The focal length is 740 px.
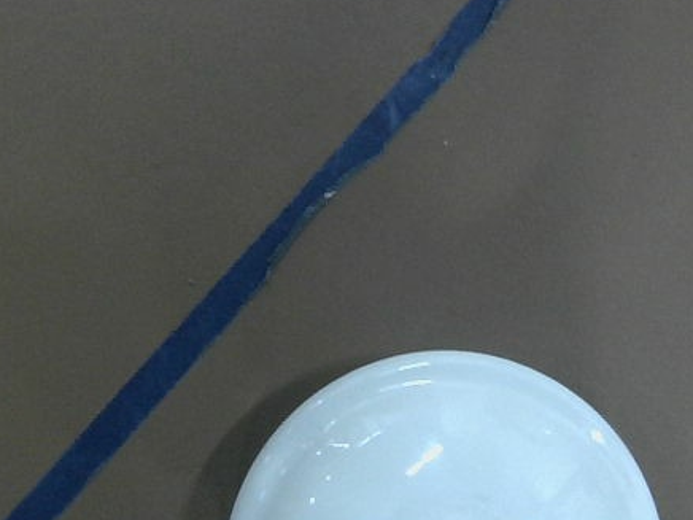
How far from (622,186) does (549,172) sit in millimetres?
20

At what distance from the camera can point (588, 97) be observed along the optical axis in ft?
0.65

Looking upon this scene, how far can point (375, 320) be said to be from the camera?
7.62 inches

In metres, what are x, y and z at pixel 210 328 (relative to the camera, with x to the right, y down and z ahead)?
(-0.035, 0.018, 0.195)

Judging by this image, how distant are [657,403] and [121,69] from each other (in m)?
0.17

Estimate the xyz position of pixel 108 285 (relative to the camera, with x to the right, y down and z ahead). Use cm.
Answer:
(-6.2, 0.7, 19.8)

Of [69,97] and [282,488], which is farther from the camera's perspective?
[69,97]

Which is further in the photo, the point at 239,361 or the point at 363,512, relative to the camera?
the point at 239,361

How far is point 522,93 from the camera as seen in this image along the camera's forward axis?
0.20 metres

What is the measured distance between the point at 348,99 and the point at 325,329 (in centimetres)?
6.2

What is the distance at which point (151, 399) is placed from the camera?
194 millimetres

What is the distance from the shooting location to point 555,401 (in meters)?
0.18

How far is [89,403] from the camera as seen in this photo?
0.640 ft

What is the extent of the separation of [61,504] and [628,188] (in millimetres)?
170

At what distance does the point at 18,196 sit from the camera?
0.20 m

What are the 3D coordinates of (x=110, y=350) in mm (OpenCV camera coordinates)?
(-61, 24, 196)

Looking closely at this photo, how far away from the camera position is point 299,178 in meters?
0.20

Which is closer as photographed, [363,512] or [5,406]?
[363,512]

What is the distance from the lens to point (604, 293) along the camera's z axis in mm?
192
